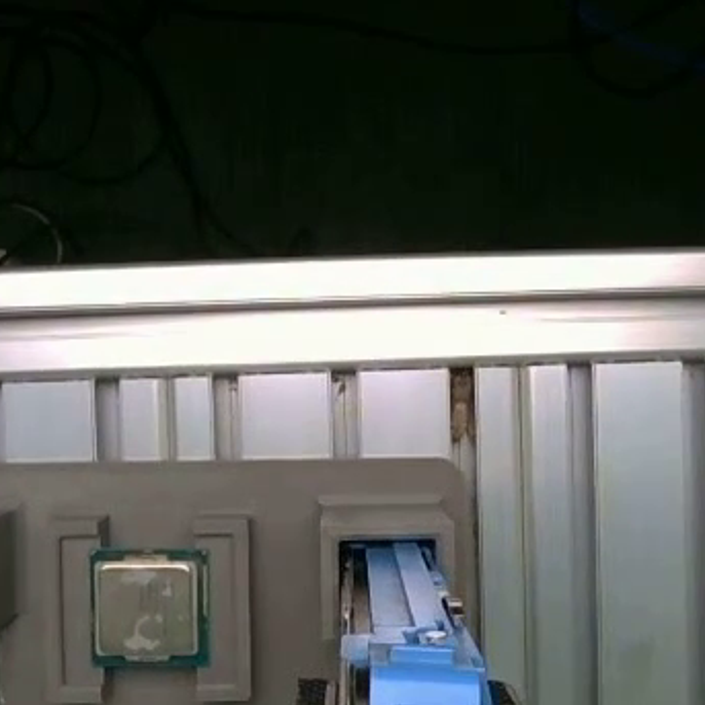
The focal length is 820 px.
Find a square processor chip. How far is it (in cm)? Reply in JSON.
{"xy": [146, 611], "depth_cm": 25.2}
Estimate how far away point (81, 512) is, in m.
0.259
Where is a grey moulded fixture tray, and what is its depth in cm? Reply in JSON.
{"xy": [247, 496], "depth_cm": 26.2}
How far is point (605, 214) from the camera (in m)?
1.093
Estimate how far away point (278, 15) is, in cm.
108.1
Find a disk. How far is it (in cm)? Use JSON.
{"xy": [407, 605], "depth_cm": 17.3}
